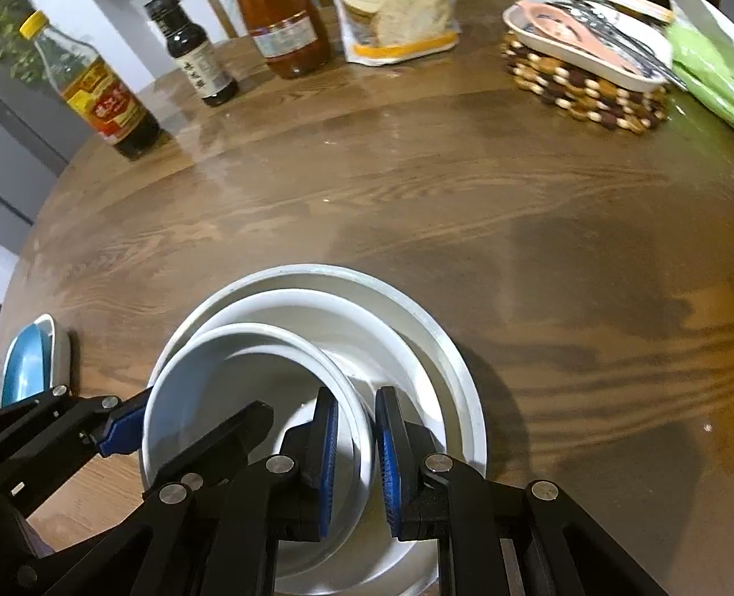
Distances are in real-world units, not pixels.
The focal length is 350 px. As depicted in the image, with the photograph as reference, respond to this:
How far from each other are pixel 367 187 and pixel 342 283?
10.6 cm

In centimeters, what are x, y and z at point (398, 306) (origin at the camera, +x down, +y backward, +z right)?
(0.3, -13.1, 1.2)

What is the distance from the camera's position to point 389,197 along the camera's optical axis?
8.37 inches

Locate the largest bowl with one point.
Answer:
(446, 350)

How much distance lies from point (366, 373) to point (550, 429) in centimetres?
9.3

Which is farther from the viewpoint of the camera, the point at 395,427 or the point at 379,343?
the point at 379,343

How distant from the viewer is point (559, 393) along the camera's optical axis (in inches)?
5.74

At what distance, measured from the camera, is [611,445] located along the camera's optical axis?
0.420ft

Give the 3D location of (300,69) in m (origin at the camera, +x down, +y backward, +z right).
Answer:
(-0.232, -0.294, -0.064)

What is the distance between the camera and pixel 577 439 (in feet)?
0.44

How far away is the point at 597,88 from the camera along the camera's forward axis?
185 mm

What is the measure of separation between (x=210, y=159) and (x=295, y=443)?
285mm

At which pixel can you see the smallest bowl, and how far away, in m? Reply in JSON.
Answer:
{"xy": [220, 367], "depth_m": 0.124}

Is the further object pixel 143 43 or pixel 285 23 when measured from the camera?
pixel 143 43

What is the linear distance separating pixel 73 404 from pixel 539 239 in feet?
0.78

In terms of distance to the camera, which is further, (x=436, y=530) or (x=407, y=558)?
(x=407, y=558)

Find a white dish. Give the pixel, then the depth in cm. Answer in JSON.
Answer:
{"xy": [60, 357], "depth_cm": 21.5}

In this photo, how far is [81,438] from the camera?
0.09 metres

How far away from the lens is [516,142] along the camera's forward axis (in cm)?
20.9

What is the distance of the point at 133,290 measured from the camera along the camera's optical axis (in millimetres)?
242
